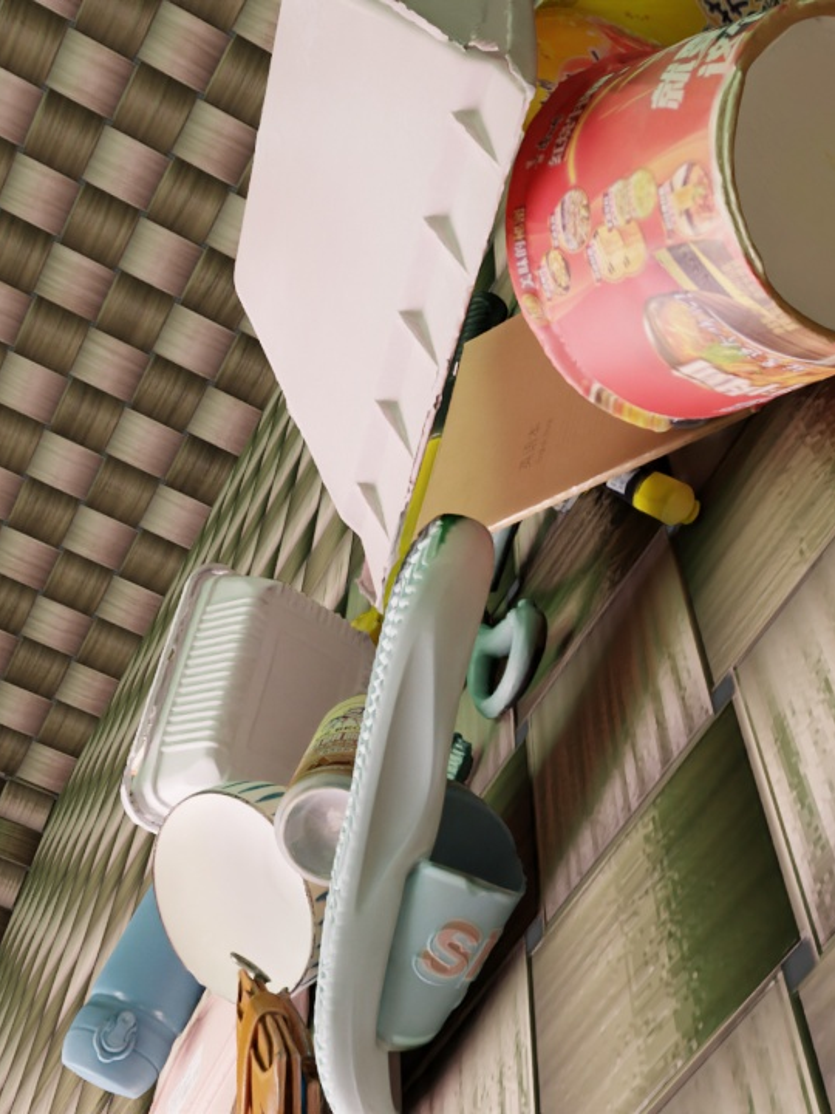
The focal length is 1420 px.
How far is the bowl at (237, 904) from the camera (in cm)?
75.0
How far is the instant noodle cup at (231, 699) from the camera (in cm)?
83.7
